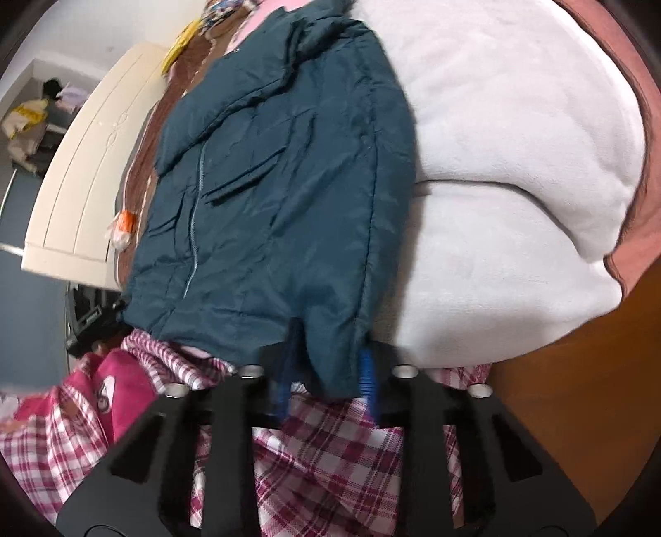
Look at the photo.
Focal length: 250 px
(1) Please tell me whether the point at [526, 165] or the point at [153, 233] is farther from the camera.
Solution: point at [153, 233]
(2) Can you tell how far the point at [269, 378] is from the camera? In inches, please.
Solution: 3.1
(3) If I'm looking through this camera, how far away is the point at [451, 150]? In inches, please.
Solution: 5.2
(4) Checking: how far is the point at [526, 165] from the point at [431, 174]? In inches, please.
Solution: 2.5
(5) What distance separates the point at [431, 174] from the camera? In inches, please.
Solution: 5.6
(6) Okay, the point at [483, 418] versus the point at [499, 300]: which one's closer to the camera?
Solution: point at [483, 418]
